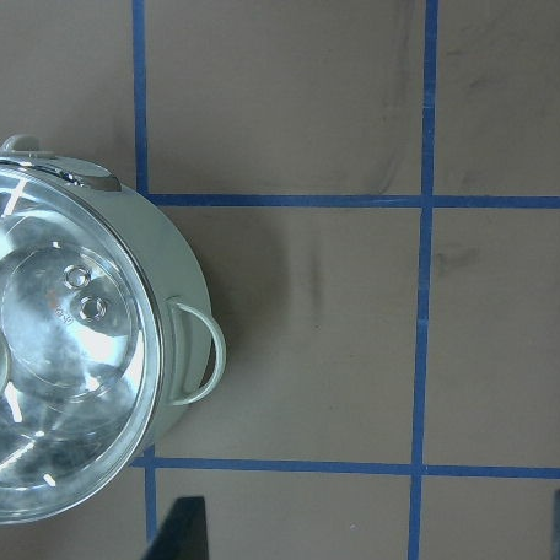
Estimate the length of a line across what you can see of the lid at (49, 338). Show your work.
Actual size ≈ 22.5 cm
Edges: (49, 182), (49, 515)
Size in the image = 515 - 182 = 333 px
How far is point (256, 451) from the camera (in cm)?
51.5
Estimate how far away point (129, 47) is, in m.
0.472
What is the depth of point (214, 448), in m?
0.516
